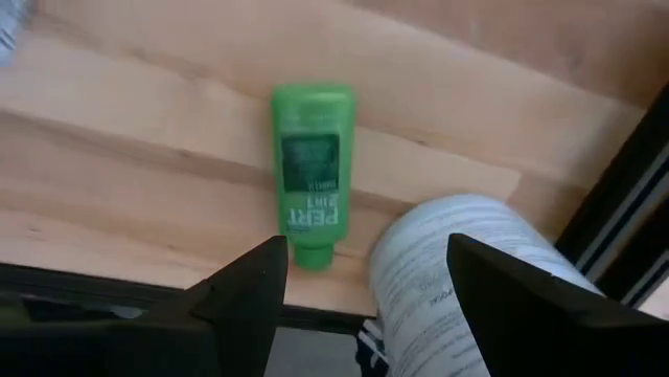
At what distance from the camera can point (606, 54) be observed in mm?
175

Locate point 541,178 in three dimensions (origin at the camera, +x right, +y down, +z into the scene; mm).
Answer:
(123, -6, 207)

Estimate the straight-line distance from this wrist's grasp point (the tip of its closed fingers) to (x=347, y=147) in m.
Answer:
0.066

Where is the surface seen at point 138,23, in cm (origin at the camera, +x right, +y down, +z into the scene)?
(-8.8, -7.2, 14.6)

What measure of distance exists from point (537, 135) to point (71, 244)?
0.901 ft

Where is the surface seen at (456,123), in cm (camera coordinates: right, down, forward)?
(6.3, -3.6, 18.4)

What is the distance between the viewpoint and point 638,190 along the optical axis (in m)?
0.202

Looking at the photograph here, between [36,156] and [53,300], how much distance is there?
96 millimetres

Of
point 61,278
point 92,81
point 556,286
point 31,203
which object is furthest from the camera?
point 61,278

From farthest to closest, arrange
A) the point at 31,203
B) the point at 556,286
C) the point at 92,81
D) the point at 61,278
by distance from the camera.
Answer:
the point at 61,278, the point at 31,203, the point at 92,81, the point at 556,286

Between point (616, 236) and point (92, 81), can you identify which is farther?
point (616, 236)

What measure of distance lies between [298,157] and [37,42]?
12.2cm

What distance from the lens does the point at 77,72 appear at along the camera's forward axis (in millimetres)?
153

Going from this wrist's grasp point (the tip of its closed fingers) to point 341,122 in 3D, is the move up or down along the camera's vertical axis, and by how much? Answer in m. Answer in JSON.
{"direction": "up", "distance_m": 0.049}

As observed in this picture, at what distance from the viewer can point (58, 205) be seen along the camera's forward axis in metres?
0.180

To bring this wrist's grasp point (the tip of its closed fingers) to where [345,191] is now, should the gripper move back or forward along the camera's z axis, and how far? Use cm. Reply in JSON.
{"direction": "forward", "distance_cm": 6.5}

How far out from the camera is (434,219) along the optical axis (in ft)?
0.633

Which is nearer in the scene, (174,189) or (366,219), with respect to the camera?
(174,189)

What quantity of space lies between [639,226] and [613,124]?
0.073 m

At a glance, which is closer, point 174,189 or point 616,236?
point 174,189

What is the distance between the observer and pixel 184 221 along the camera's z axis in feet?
0.634

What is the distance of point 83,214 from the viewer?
0.184m

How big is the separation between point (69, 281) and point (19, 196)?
58 mm

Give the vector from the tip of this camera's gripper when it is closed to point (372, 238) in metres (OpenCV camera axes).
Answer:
(0.009, 0.013, 0.105)

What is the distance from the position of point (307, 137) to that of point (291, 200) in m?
0.034

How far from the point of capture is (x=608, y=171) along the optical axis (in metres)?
0.208

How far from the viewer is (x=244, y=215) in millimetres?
196
